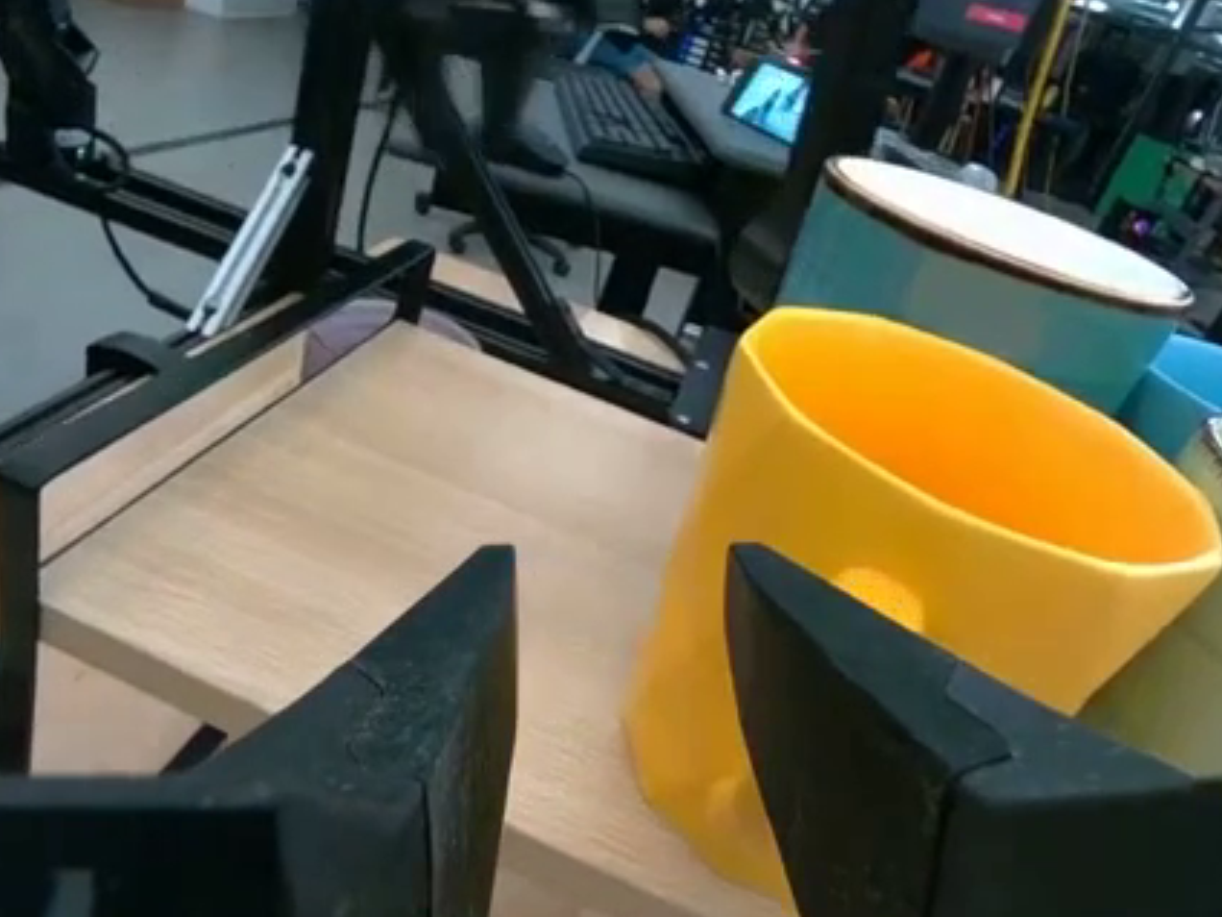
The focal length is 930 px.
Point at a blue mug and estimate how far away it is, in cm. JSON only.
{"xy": [932, 255], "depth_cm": 20.6}
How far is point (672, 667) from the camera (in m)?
0.188
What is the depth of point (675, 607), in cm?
18.8
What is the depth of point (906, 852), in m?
0.065
